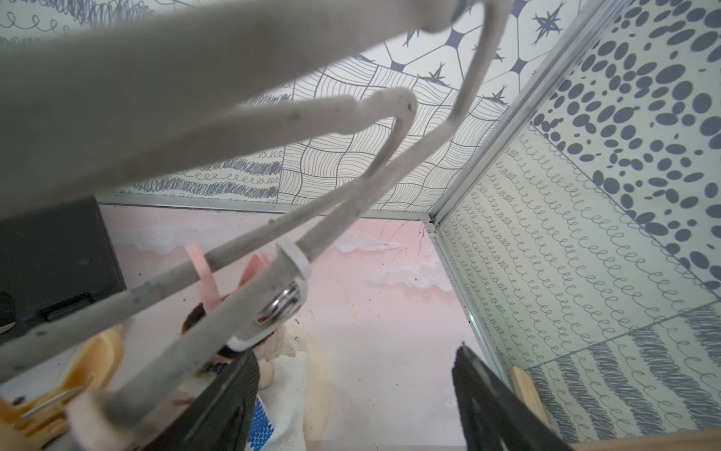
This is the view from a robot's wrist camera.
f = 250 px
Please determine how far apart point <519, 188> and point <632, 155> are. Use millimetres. 153
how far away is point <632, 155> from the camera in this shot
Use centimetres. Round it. 33
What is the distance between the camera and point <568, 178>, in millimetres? 397
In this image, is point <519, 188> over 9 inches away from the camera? yes
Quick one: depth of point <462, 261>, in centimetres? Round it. 59
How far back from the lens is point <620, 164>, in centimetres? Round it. 34
